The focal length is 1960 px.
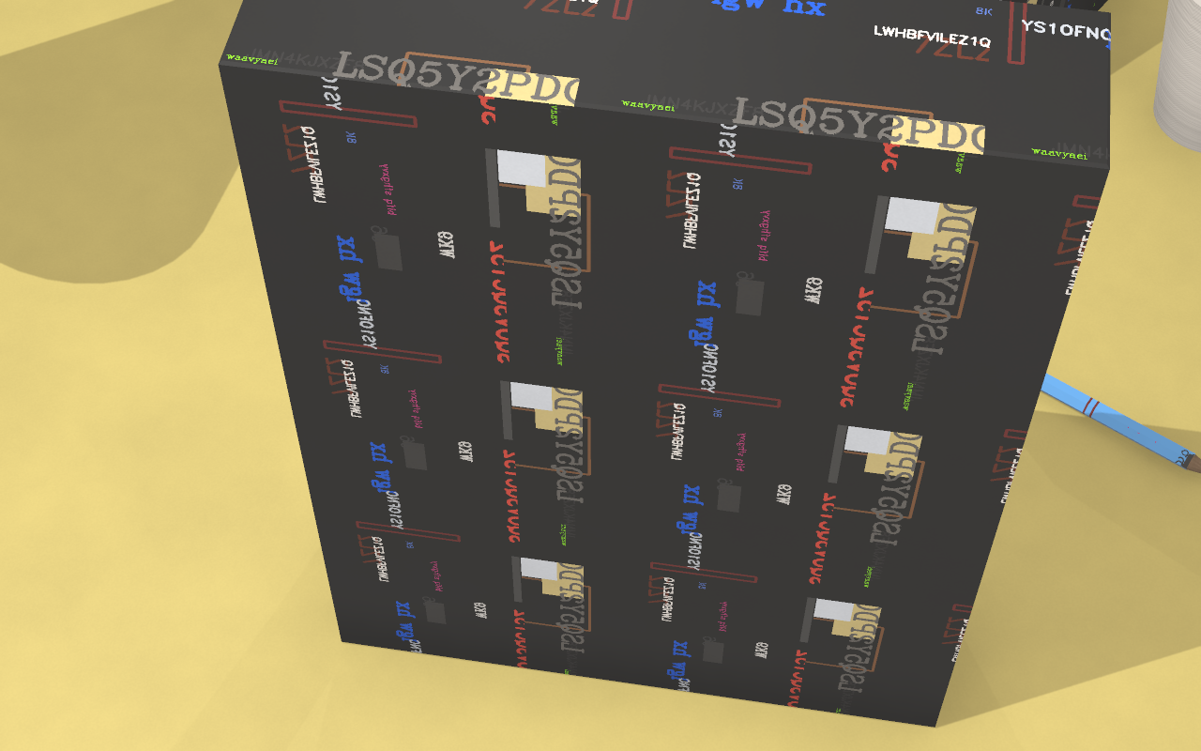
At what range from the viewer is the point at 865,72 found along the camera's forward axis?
1.549 feet

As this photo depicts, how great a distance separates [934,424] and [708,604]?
12.9 centimetres

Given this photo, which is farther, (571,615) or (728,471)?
(571,615)

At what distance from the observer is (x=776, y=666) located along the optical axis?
0.67 meters

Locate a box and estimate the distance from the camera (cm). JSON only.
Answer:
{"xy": [669, 319], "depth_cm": 52.6}

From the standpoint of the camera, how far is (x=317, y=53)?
47.5cm

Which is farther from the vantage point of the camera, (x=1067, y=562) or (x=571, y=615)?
(x=1067, y=562)

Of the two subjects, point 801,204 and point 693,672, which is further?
point 693,672

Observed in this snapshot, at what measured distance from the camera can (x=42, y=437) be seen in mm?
760

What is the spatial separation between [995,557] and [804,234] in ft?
0.91

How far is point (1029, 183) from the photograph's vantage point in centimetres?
46.3

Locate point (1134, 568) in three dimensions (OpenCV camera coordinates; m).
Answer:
(0.198, 0.072, 0.727)

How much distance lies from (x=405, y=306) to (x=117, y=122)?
14.50 inches

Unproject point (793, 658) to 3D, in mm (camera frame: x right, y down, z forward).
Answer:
(65, 96, 664)

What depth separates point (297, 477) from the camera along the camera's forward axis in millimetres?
750

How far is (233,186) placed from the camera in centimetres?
83.8

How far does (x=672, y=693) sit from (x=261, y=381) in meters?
0.21

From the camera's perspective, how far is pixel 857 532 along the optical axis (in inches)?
23.44
